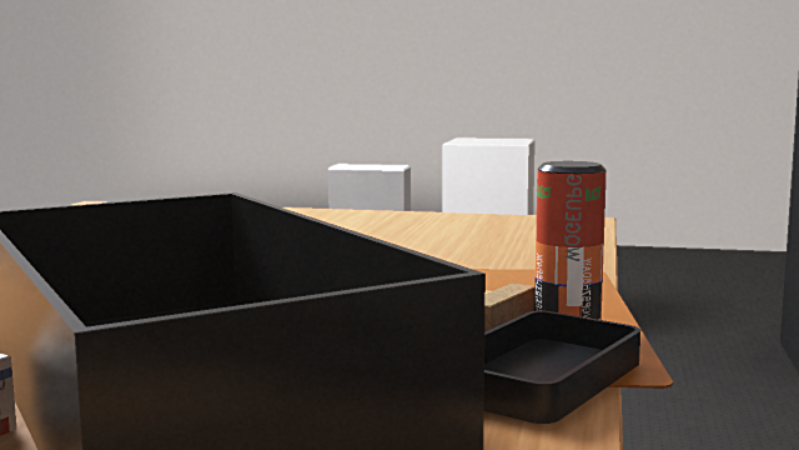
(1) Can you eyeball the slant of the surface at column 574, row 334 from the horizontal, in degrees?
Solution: 90 deg
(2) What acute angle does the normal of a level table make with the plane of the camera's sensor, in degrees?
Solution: 10 deg
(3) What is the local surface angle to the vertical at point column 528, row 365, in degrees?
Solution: 90 deg
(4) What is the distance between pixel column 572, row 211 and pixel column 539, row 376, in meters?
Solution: 0.142 meters
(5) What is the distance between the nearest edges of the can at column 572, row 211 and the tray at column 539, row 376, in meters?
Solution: 0.014 meters
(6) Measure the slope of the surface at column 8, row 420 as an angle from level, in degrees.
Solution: 90 deg
